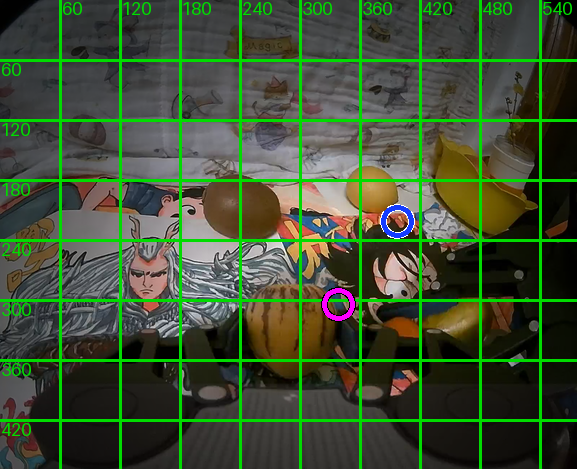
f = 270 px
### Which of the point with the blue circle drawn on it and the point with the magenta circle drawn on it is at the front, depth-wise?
The point with the magenta circle drawn on it.

